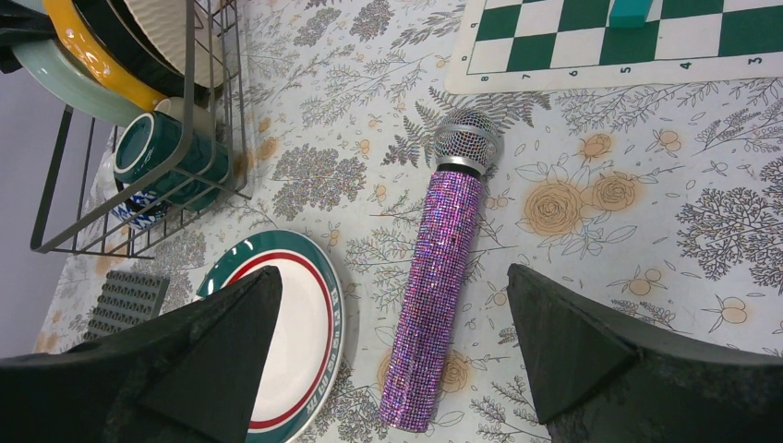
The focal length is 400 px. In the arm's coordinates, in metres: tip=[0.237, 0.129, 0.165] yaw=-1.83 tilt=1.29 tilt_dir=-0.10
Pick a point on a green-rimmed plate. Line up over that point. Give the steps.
Green-rimmed plate: pixel (306, 350)
Going straight down, the gripper lands at: (504, 326)
Gap right in the picture: about -0.174 m
Gap up in the picture: about -0.011 m
Picture right, in the arm's axes = (cos(yaw), sin(yaw)) = (cos(-1.83), sin(-1.83)) = (-0.256, -0.967)
Picture up, in the arm's axes = (-sin(yaw), cos(yaw)) = (0.967, -0.256)
Move = gap right * picture right + gap up * picture up = -0.174 * (-0.256, -0.967) + (-0.011) * (0.967, -0.256) = (0.034, 0.171) m
New position = tip + move = (0.237, 0.129) + (0.034, 0.171) = (0.271, 0.300) m
Length of the move = sqrt(0.034^2 + 0.171^2) = 0.174 m
Lined up before moving (within 0.02 m)? 0.174 >= 0.02, so no
